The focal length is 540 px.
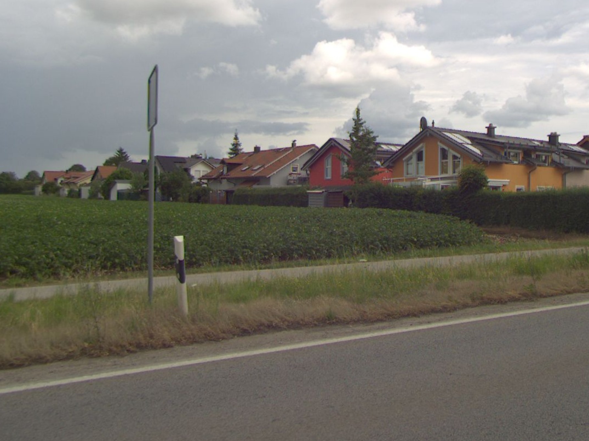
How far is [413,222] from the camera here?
691 inches

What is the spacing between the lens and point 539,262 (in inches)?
380

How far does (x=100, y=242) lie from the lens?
1300cm

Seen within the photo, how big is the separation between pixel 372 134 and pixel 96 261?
2892 cm

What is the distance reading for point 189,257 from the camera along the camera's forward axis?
13638 mm

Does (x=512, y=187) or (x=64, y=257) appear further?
(x=512, y=187)

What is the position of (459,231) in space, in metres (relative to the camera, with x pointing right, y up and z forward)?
(5.46, -0.34, 17.50)

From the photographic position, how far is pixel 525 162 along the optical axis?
3889 cm

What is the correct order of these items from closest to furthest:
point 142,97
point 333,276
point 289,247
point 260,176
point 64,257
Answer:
point 142,97, point 333,276, point 64,257, point 289,247, point 260,176

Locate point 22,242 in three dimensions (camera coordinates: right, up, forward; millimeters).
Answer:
(-6550, -479, 13639)

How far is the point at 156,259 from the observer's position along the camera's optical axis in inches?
535

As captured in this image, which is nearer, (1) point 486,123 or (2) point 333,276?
(2) point 333,276

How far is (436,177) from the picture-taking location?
35940 millimetres

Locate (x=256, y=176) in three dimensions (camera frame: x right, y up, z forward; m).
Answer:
(-4.21, 4.86, 61.80)

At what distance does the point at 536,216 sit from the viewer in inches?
1012

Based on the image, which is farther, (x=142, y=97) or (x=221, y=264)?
(x=221, y=264)

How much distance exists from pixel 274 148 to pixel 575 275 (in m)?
59.1

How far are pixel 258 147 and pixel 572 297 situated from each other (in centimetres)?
6554

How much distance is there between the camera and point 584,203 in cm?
2341

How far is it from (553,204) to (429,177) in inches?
444

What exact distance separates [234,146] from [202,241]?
65193 mm

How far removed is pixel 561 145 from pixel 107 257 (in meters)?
42.1

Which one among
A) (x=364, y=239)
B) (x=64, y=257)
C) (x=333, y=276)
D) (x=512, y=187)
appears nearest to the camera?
(x=333, y=276)
